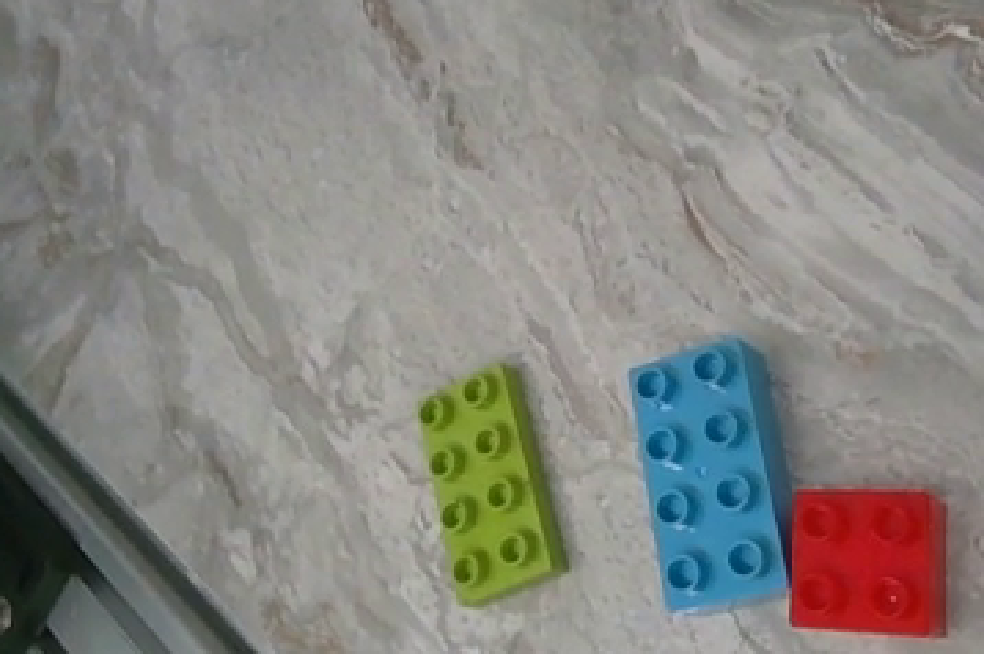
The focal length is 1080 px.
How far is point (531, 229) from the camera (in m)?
0.333
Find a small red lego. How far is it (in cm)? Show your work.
Position in the image: (869, 545)
Endpoints: (792, 563), (944, 563)
Size in pixels = 944 − 792 = 152 px
Physical size ≈ 3.3 cm
Distance from the camera = focal length × physical size ÷ size in pixels = 1080 × 3.3 ÷ 152 = 23.4 cm
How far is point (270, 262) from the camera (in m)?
0.382
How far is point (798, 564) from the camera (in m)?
0.247
